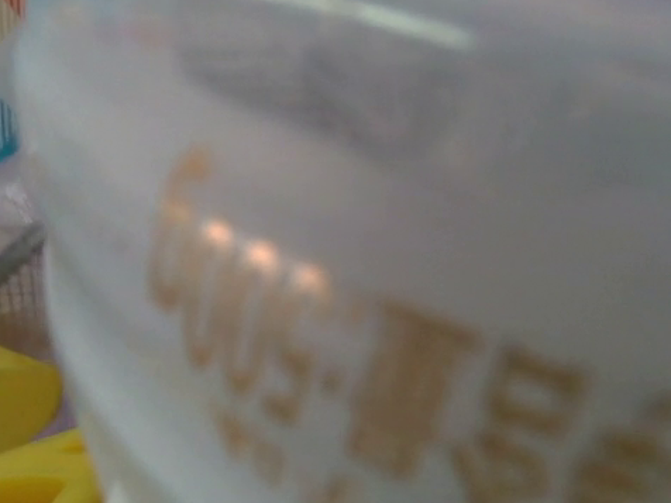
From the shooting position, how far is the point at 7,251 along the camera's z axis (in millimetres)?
157

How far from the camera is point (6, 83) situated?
0.63m

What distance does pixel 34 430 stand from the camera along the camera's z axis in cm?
15.1

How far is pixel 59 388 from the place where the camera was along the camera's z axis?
16.0 centimetres

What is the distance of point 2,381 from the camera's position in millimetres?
136
